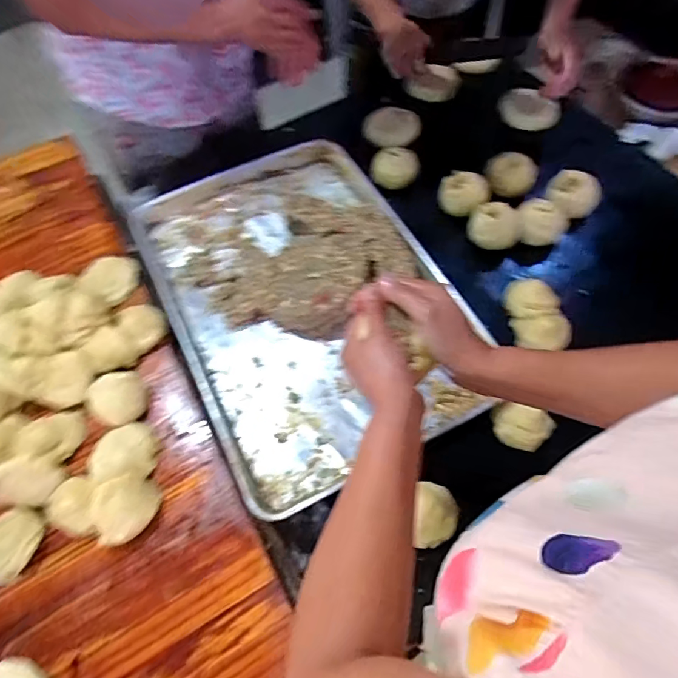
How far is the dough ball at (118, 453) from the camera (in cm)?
63.4
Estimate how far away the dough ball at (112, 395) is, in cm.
66.7
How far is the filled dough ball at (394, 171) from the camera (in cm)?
88.9
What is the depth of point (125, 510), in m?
0.583
